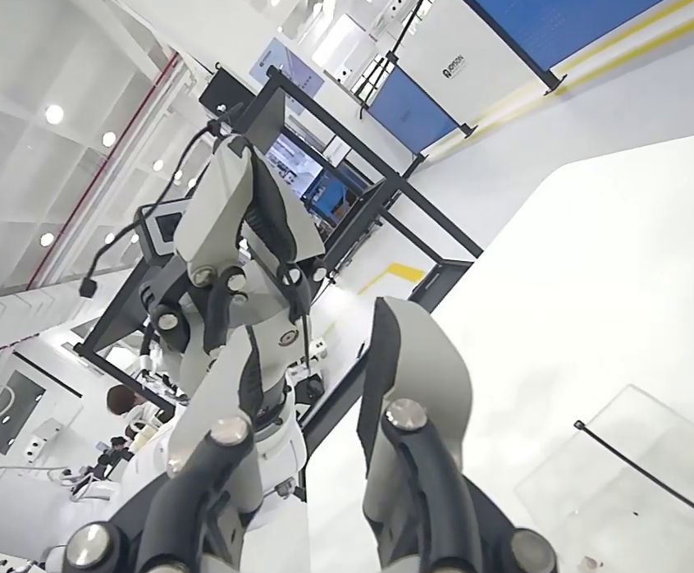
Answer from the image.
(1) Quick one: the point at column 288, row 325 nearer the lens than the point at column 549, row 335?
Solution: Yes.
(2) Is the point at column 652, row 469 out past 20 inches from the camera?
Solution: No.
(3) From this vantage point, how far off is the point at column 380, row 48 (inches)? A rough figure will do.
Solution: 205 inches.
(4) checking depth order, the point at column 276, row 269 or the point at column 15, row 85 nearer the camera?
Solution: The point at column 276, row 269.
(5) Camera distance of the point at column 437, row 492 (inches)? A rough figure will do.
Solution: 3 inches.
